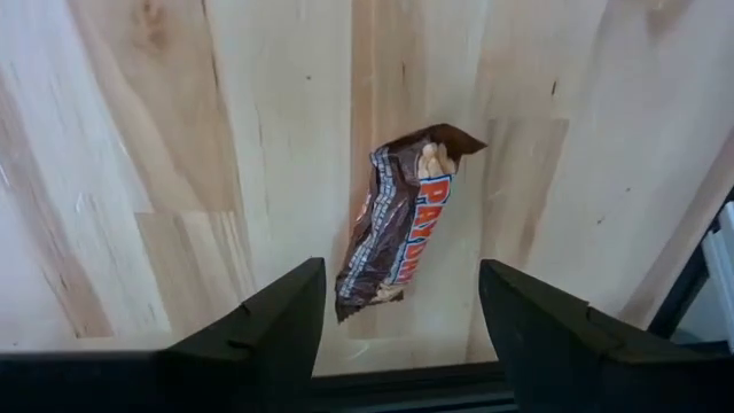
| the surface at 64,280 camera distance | 162 millimeters |
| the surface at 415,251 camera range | 152 millimeters |
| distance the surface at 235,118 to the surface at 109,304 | 112 millimeters |
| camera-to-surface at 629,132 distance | 164 millimeters |
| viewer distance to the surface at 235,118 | 137 millimeters |
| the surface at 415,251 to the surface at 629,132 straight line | 110 millimeters |
